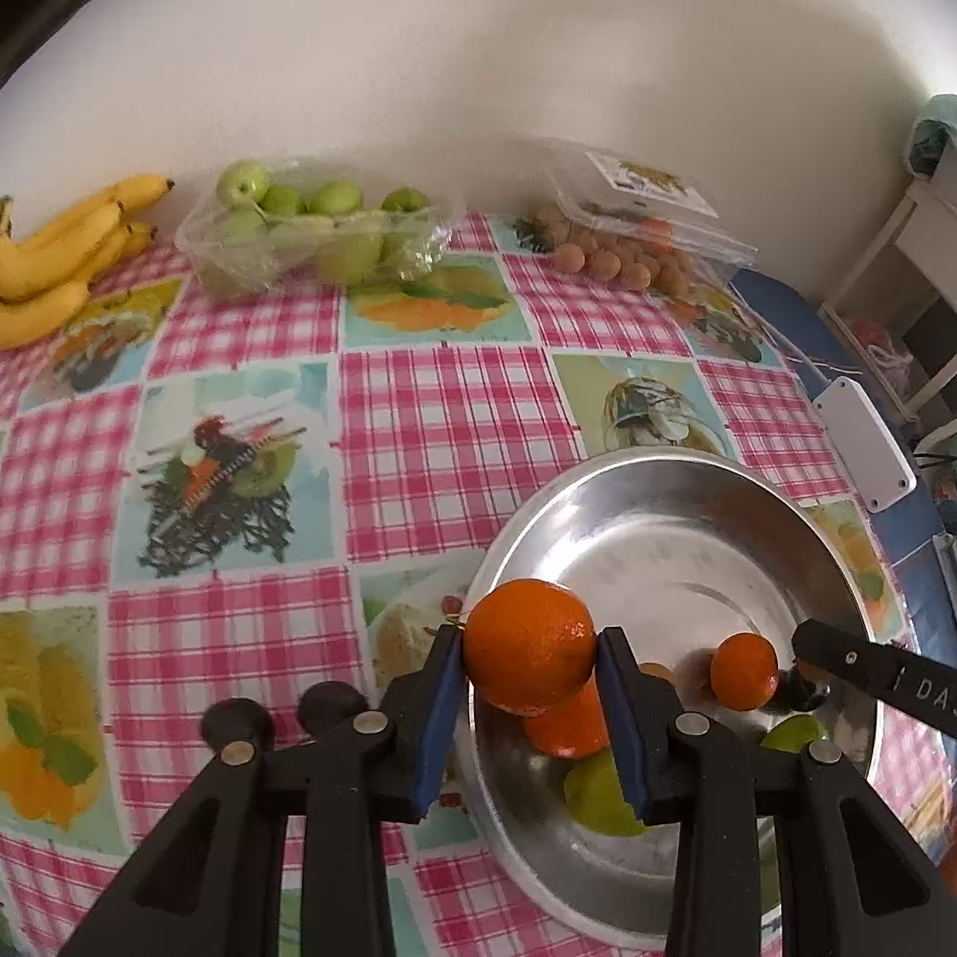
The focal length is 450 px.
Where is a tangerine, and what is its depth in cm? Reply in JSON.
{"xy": [531, 632], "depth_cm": 11.2}
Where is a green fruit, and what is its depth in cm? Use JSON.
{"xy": [592, 792], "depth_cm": 13.8}
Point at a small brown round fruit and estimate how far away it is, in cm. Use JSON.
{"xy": [568, 257], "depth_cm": 31.6}
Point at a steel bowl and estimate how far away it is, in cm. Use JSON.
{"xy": [679, 546], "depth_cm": 23.1}
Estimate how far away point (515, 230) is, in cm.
34.9
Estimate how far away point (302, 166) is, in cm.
24.1
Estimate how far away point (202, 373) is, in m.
0.200
